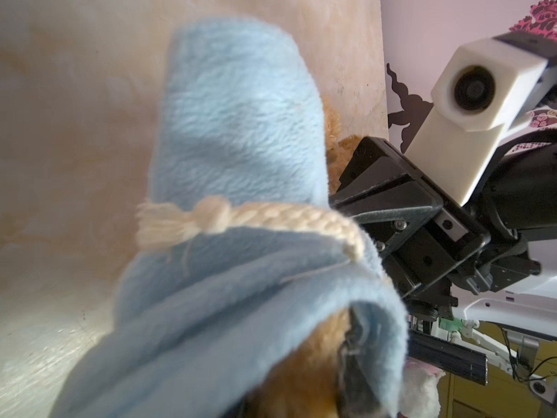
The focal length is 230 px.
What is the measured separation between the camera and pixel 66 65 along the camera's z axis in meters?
0.123

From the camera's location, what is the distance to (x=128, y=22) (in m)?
0.143

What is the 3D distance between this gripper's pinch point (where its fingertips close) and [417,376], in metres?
0.752

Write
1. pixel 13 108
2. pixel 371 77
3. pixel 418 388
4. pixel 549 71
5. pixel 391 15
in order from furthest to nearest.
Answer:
pixel 418 388, pixel 391 15, pixel 371 77, pixel 13 108, pixel 549 71

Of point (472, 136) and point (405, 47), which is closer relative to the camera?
point (472, 136)

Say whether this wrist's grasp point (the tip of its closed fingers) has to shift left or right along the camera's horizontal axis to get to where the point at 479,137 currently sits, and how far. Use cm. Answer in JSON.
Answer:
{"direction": "right", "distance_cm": 10.5}

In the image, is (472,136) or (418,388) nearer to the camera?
(472,136)

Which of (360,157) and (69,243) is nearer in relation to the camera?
(69,243)

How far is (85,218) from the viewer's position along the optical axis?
0.440 ft

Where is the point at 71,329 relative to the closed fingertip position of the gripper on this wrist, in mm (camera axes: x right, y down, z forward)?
(-115, 14, 38)

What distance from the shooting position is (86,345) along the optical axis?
13.9 centimetres

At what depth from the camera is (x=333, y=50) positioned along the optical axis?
34.2cm

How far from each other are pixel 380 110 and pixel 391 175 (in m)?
0.459

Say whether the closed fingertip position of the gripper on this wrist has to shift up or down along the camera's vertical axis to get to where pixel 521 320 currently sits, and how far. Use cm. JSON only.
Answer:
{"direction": "down", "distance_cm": 8.9}

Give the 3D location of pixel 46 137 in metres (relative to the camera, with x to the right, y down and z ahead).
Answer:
(-0.116, -0.034, 0.120)

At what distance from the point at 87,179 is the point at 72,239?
0.102 feet

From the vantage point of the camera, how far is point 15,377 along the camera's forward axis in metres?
0.120

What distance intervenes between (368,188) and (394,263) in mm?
59

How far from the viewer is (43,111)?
11.9cm

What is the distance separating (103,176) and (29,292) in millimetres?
62

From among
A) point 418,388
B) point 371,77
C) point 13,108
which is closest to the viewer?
point 13,108

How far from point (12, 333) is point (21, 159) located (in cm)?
7.7

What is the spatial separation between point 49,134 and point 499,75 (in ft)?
0.703

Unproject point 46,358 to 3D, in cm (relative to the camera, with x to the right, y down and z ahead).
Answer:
(-11.8, 7.1, 12.7)

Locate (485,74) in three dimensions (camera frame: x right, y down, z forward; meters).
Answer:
(0.095, -0.058, 0.100)

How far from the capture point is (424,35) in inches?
20.59

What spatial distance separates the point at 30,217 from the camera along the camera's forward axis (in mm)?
119
